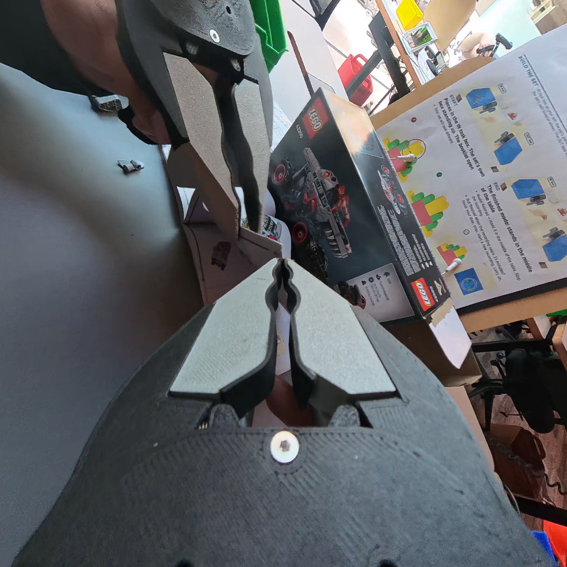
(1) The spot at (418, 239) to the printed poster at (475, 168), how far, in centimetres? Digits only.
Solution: 14.3
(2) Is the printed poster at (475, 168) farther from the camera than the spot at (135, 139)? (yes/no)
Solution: yes
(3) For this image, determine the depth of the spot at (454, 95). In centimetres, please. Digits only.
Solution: 31.7
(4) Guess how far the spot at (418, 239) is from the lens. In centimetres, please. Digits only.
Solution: 27.5
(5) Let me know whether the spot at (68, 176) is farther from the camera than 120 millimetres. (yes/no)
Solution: yes
